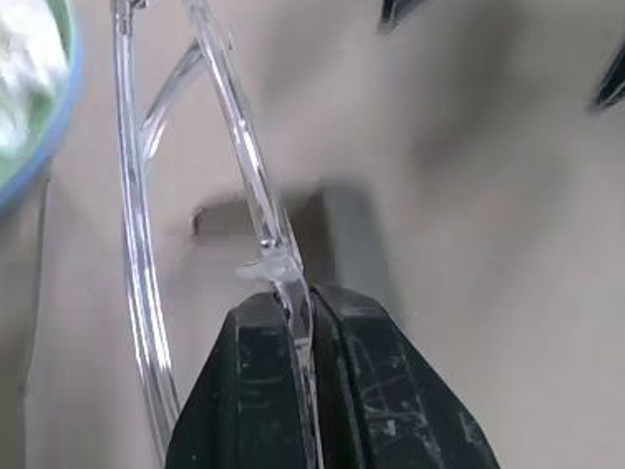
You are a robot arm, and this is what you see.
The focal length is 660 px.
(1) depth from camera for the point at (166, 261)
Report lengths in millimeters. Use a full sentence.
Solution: From where the picture was taken, the point at (166, 261) is about 213 millimeters away.
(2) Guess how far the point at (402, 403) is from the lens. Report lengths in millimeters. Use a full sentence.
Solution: The distance between the lens and the point at (402, 403) is 69 millimeters.
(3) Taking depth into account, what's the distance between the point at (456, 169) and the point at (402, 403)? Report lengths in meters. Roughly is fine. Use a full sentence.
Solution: The point at (456, 169) and the point at (402, 403) are 0.18 meters apart.
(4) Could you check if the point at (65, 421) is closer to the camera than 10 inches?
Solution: yes
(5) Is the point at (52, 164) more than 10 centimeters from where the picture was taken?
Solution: yes
